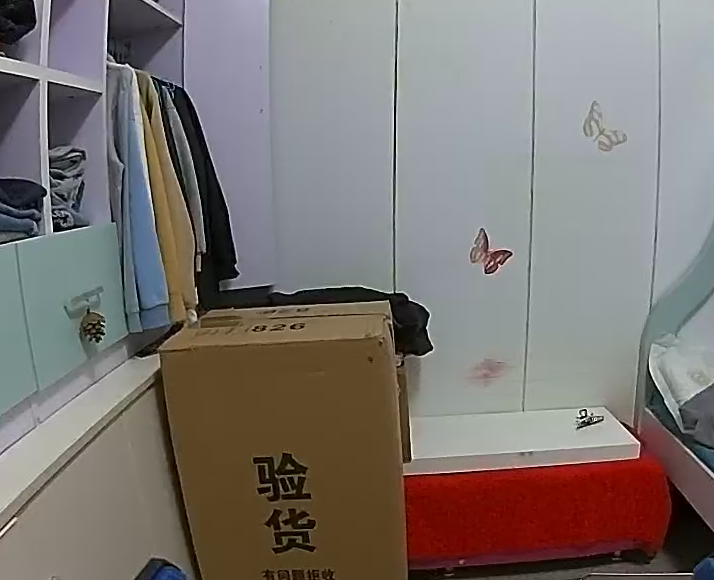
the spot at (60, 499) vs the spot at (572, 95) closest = spot at (60, 499)
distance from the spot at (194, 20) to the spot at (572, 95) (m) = 1.1
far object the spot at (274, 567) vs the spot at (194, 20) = spot at (194, 20)
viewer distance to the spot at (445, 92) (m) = 1.7
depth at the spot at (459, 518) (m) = 1.5
